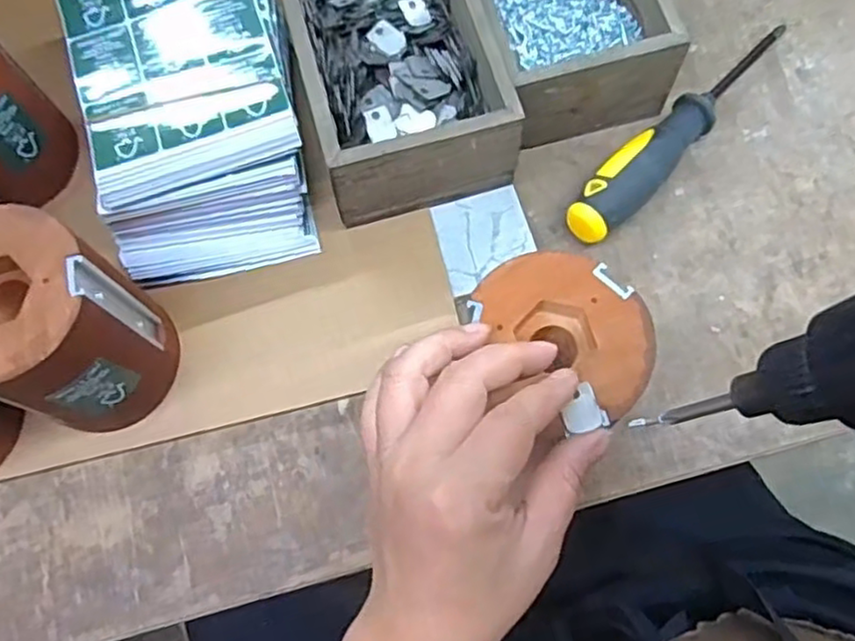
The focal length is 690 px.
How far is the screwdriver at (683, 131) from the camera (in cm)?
40.3
